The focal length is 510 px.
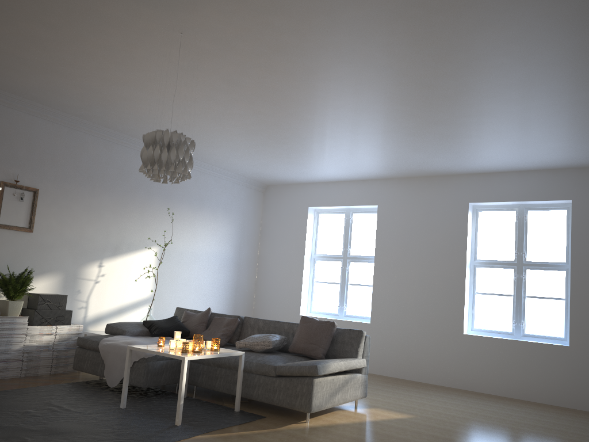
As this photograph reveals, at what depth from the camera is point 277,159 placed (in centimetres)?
683

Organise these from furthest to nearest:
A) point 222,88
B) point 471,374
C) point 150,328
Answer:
point 471,374
point 150,328
point 222,88

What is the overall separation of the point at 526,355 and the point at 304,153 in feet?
11.9

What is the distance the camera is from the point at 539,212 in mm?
6488

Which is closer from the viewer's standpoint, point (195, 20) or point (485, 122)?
point (195, 20)

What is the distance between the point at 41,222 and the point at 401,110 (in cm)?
391

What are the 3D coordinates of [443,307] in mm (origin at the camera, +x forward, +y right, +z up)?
(6737, 1964, -1037)

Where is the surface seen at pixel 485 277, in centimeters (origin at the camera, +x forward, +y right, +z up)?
(674, 253, -64)

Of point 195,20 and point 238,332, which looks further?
point 238,332

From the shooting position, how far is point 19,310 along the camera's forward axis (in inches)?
198

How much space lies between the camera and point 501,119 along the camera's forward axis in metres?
4.71

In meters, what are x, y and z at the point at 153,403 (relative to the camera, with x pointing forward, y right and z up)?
(4.42, -1.22, -1.51)

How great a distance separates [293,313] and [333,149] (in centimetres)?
301

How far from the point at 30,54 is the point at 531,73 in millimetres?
3916

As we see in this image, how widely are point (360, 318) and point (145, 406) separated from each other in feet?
13.2

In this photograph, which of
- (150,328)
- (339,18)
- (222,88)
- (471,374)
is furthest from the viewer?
(471,374)

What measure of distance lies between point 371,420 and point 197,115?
11.2 feet

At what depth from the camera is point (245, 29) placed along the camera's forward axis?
3.45 metres

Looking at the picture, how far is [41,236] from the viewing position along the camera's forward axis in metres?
5.46

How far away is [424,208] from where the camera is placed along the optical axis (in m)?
7.07

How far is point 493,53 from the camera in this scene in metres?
3.49

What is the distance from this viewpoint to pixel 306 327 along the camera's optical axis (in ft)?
16.5

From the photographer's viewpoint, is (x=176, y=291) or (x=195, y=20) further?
(x=176, y=291)
